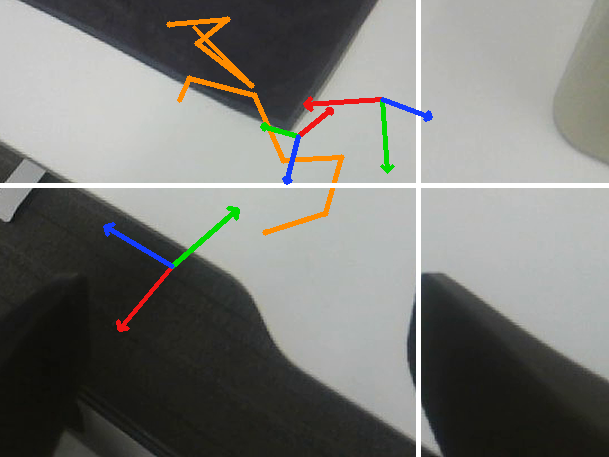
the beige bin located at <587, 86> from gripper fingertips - 289 millimeters
